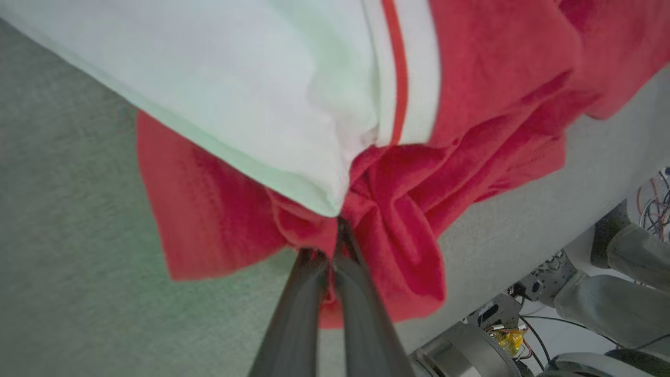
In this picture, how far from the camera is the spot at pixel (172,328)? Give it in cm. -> approx. 11.5 cm
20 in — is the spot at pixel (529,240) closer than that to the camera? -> yes
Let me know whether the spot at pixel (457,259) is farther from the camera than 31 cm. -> no
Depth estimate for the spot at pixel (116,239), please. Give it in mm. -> approx. 99 mm
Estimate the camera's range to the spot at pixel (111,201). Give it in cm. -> approx. 9.5 cm
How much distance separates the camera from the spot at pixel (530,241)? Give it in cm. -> approx. 18.7 cm
